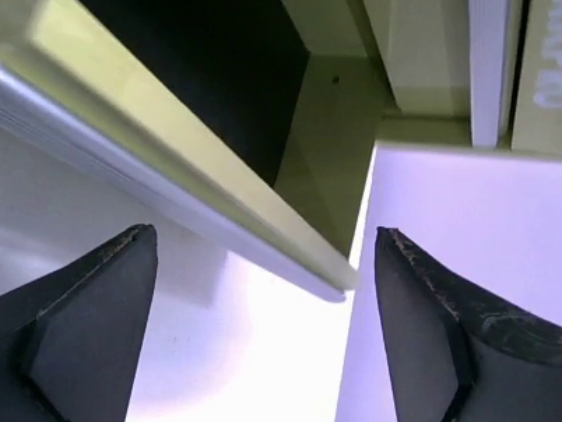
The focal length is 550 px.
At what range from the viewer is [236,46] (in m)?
0.257

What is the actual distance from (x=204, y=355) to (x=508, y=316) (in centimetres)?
24.3

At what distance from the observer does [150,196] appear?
0.133 meters

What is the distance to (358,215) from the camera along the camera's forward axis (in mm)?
296

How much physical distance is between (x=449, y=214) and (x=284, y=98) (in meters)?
0.408

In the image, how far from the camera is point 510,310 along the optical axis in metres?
0.089

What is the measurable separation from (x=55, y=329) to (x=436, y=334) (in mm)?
60

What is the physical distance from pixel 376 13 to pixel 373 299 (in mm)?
484

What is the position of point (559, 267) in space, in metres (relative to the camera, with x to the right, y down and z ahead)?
(0.311, 0.063, 0.611)

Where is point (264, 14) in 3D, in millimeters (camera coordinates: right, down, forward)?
(-8, -100, 273)

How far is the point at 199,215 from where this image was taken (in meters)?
0.147

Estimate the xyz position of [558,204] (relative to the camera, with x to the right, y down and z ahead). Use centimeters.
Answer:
(31.8, -0.7, 62.4)

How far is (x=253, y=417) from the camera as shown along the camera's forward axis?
1.274 ft

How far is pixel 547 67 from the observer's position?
20.1 centimetres

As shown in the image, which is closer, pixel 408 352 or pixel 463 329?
pixel 463 329

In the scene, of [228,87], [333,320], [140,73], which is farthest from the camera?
[333,320]

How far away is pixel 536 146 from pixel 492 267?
0.384 m

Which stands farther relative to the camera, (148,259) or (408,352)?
(148,259)

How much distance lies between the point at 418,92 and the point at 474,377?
230mm

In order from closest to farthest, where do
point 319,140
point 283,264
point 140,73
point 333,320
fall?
1. point 140,73
2. point 283,264
3. point 319,140
4. point 333,320

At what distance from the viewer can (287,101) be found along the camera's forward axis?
31.8 cm

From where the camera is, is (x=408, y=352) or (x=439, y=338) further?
(x=408, y=352)

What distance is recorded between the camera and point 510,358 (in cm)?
6.2
